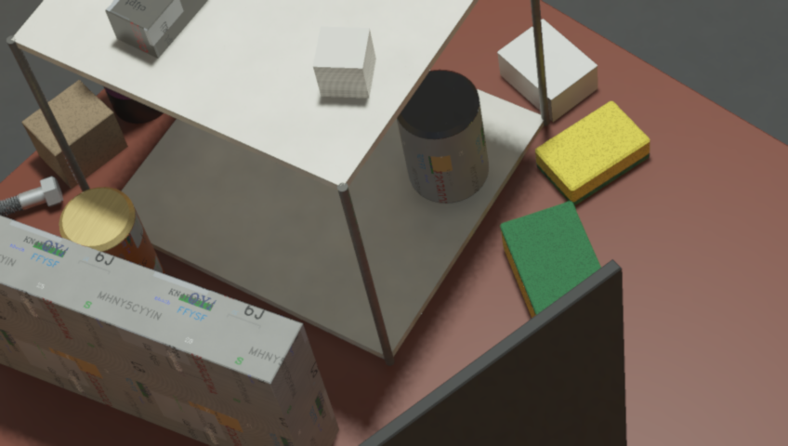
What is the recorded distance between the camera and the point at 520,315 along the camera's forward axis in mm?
1519

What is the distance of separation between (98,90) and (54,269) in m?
1.372

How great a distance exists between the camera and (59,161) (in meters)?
1.612

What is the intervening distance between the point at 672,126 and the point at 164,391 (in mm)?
529

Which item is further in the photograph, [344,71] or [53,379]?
[53,379]

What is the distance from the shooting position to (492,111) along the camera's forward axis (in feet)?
5.339

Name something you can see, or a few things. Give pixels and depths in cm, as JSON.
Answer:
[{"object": "sponge", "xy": [548, 254], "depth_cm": 150.5}, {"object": "block", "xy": [560, 70], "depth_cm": 161.0}]

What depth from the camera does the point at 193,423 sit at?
145.8 centimetres

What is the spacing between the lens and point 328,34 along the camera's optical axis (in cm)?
130.7

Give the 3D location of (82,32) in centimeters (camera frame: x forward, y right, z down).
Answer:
(138.7, -24.8, -15.1)

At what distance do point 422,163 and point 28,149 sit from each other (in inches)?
50.57

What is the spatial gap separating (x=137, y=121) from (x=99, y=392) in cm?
30.2

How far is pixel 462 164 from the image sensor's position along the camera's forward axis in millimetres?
1530

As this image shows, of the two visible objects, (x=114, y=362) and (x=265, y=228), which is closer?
(x=114, y=362)

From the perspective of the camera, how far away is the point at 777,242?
1.526 m

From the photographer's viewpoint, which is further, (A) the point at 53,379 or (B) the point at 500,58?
(B) the point at 500,58

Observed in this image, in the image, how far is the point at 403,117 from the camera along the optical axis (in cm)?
150.0

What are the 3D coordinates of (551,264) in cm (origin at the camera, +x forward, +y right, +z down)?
(149.9, 13.5, 3.6)
